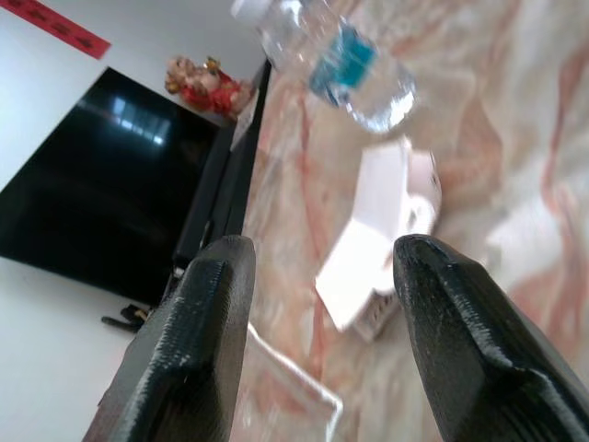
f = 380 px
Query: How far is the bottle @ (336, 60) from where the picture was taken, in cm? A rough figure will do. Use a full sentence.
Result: The bottle @ (336, 60) sits 25cm from the camera.
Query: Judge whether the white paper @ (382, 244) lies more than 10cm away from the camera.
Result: Yes.
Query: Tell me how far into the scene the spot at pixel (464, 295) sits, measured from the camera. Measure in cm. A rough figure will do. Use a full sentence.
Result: In this image, the depth of the spot at pixel (464, 295) is roughly 7cm.
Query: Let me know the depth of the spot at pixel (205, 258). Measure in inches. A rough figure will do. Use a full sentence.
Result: Seen from the camera, the spot at pixel (205, 258) lies at a depth of 3in.
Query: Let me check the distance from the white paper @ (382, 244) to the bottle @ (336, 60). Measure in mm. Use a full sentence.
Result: distance from the white paper @ (382, 244) to the bottle @ (336, 60) is roughly 126mm
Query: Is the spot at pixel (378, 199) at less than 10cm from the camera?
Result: No.
